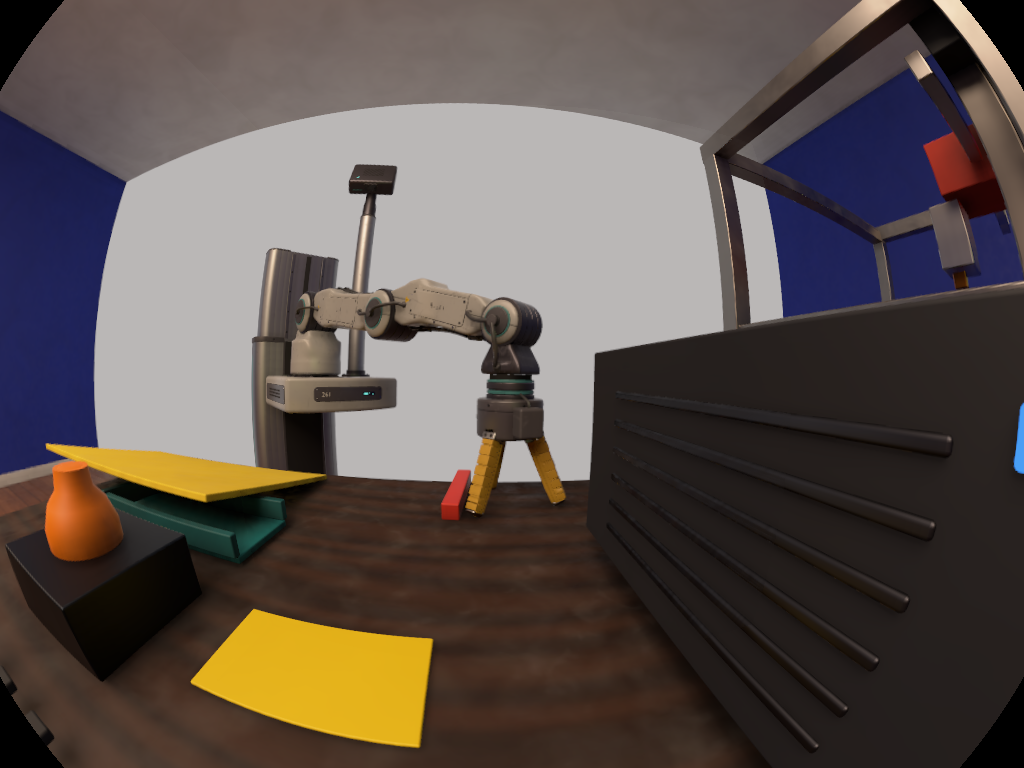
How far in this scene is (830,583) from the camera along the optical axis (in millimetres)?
68

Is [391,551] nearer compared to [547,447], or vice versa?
[391,551]

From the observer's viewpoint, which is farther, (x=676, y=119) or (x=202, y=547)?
(x=676, y=119)

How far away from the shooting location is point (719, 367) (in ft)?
0.48

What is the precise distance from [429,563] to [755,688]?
283 mm

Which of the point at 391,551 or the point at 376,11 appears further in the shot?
the point at 376,11

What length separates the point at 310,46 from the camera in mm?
1253

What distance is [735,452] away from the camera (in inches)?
5.17

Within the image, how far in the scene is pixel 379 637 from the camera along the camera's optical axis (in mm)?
182

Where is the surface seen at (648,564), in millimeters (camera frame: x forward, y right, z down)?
(199, 89, 117)

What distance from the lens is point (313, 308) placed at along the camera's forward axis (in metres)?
0.72

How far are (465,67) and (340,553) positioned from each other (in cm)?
270.7

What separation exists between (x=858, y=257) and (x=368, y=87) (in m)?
3.71

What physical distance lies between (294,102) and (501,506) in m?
3.14

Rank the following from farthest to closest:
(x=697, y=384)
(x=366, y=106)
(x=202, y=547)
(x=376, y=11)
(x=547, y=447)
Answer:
(x=366, y=106) > (x=376, y=11) > (x=547, y=447) > (x=202, y=547) > (x=697, y=384)

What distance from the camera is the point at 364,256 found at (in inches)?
38.92

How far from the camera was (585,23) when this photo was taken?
1.28 m

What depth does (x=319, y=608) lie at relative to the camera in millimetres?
203

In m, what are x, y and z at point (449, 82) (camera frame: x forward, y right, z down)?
(1.860, -0.444, -2.140)

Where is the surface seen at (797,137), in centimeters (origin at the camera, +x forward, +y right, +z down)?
(178.0, 240.8, -207.9)

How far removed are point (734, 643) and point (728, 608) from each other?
0.059 ft

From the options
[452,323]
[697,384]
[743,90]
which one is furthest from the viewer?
[743,90]

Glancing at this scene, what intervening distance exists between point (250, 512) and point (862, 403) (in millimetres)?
497
